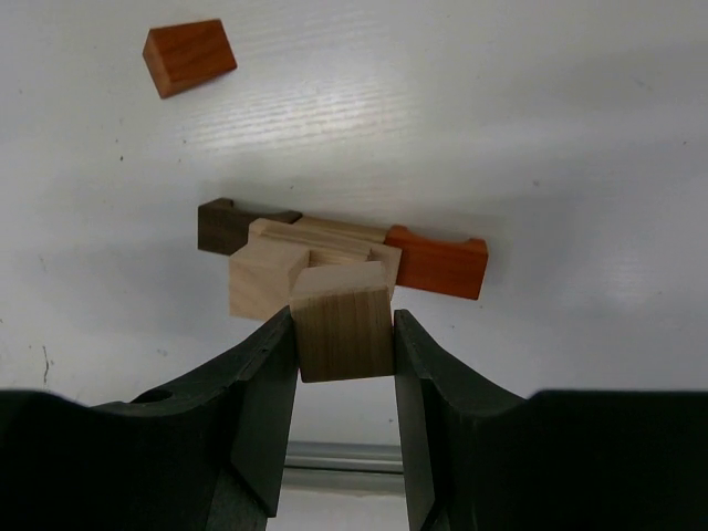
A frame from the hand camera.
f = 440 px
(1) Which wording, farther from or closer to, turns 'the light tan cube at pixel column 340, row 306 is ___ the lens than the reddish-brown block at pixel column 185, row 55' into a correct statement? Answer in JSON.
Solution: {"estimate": "closer to"}
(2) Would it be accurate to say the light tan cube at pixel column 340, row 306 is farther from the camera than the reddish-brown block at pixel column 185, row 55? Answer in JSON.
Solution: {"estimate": "no"}
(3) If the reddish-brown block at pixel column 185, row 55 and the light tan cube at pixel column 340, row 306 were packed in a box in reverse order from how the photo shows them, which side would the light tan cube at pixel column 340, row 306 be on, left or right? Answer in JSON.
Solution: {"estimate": "left"}
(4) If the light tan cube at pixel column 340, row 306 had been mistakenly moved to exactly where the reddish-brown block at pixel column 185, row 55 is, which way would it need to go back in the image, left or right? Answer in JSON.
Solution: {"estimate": "right"}
